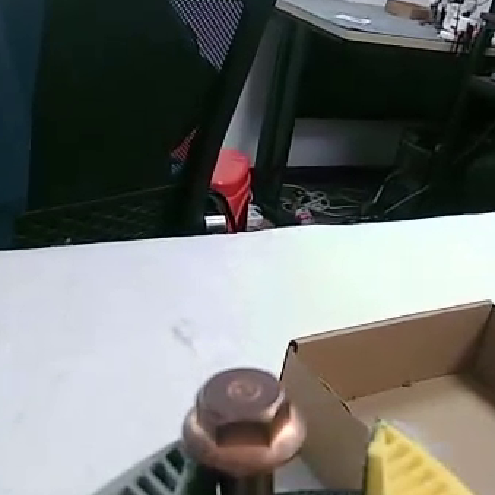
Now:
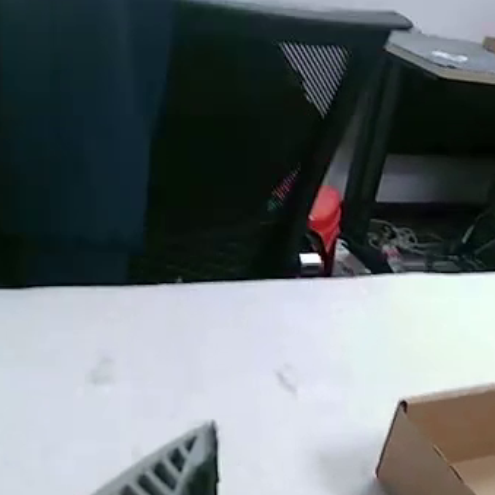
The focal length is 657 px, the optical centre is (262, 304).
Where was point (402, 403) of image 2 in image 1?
[292, 344]
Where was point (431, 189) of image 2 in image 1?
[341, 152]
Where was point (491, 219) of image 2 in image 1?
[400, 181]
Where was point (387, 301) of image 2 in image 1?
[287, 253]
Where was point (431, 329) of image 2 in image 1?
[330, 278]
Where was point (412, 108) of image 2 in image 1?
[319, 72]
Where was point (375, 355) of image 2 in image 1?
[274, 305]
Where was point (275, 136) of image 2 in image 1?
[167, 92]
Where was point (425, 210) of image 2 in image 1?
[338, 175]
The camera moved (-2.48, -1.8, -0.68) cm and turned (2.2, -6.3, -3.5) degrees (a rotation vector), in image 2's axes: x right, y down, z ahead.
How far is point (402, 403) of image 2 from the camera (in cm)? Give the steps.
In image 1: (292, 344)
Lens distortion: small
Corrected for the turn = (292, 344) rotated by (-2.2, 6.3, 3.5) degrees = (362, 374)
Parallax in x = 362 - 402 = -40 px
Pixels from centre = 362 - 262 = 100 px
Depth = (focal length * move right - pixels from centre * move ahead) / parallax = (657 * (-2.48) - 100 * (-0.68)) / (-40) = (-1629.36 - (-68)) / (-40) = -1561.36 / (-40) = 39.0 cm
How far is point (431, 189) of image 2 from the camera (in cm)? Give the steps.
In image 1: (341, 152)
Lens distortion: small
Corrected for the turn = (341, 152) rotated by (-2.2, 6.3, 3.5) degrees = (423, 183)
Parallax in x = 423 - 431 = -8 px, too small to triangulate
Depth ~ 261.9 cm
